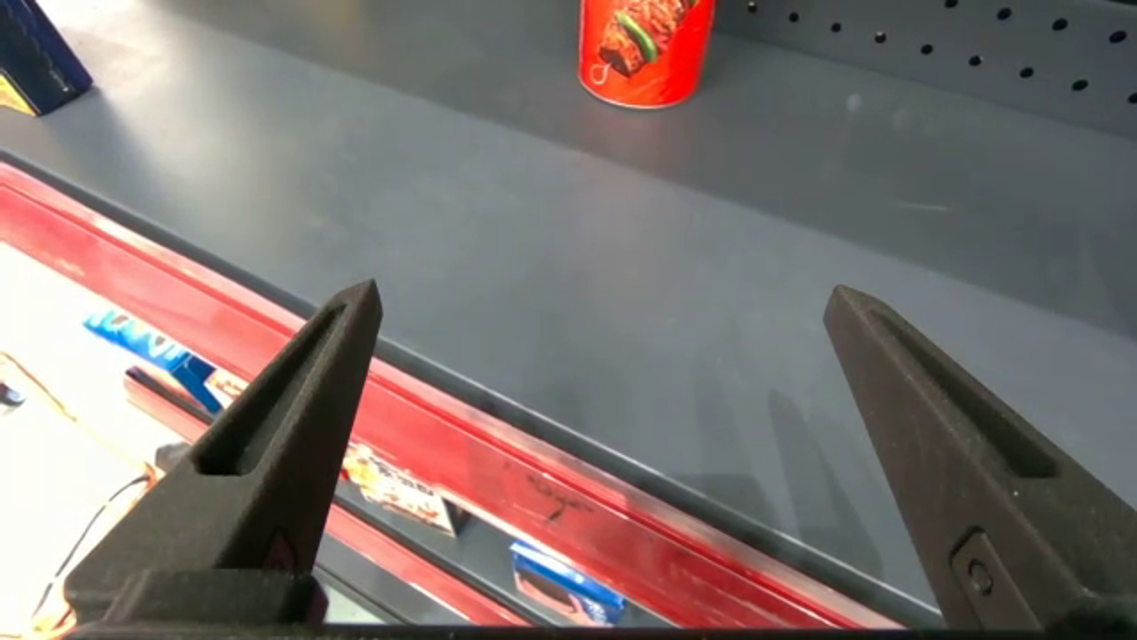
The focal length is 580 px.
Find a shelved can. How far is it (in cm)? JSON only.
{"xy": [645, 36], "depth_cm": 28.5}
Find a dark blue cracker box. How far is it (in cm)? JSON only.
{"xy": [45, 79], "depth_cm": 29.3}
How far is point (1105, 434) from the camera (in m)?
0.204
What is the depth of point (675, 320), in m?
0.231
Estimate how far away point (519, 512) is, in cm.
22.7
